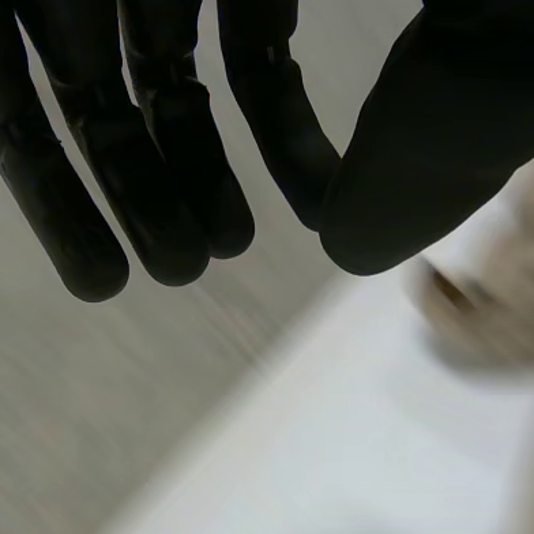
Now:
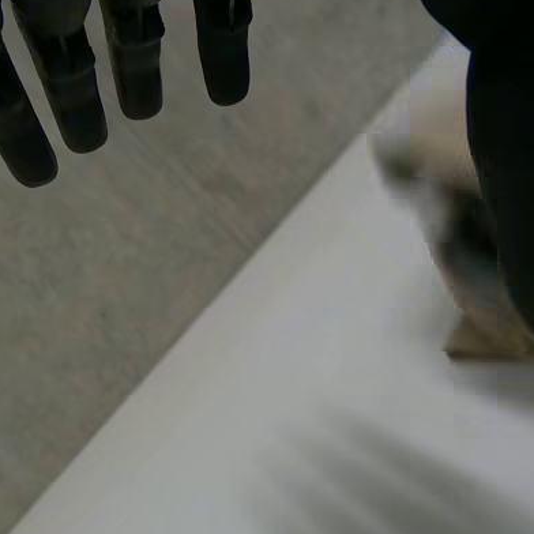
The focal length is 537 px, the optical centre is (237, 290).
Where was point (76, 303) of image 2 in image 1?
[63, 431]
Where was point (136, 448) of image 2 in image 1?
out of view
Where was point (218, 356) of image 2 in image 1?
[227, 510]
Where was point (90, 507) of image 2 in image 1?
out of view
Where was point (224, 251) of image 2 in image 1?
[236, 374]
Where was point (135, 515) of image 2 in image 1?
out of view
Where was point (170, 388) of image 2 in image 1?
out of view
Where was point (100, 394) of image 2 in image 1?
out of view
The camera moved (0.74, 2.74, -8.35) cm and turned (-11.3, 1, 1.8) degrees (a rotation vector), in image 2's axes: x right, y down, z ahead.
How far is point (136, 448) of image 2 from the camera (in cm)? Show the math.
In image 1: out of view, so can't triangulate
Depth: about 57.5 cm
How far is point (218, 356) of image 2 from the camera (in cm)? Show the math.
In image 1: (227, 510)
Lens distortion: small
Without the rotation = (227, 510) rotated by (11.3, -1, -1.8) degrees = (223, 395)
Shift in y = 395 - 356 = 39 px
Pixels from centre = 395 - 290 = 105 px
Depth = (focal length * move down - pixels from centre * move ahead) / shift = (537 * 2.74 - 105 * (-8.35)) / 39 = (1471.38 - (-876.75)) / 39 = 2348.13 / 39 = 60.2 cm
